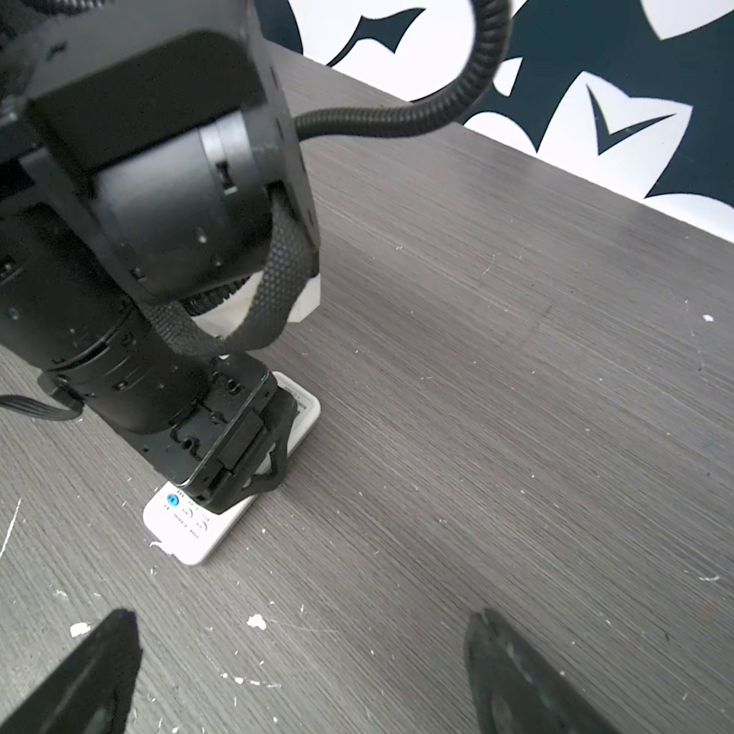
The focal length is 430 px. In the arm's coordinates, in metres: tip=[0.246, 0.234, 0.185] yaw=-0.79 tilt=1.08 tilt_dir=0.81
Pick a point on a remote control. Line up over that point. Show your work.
Remote control: pixel (197, 534)
Spot straight below the gripper: (318, 674)
Error right in the image ≈ -0.070 m
Error up in the image ≈ 0.066 m
Image right, in the arm's axes = (cos(yaw), sin(yaw)) = (cos(-0.79), sin(-0.79)) = (0.704, -0.710)
Image up, in the arm's axes = (-sin(yaw), cos(yaw)) = (0.710, 0.704)
Move = error right * image right + error up * image up = -0.070 * (0.704, -0.710) + 0.066 * (0.710, 0.704) = (-0.002, 0.096) m
New position = tip + move = (0.246, 0.234) + (-0.002, 0.096) = (0.244, 0.330) m
Length of the move = sqrt((-0.002)^2 + 0.096^2) = 0.096 m
Already lined up (within 0.02 m)? 0.096 >= 0.02, so no
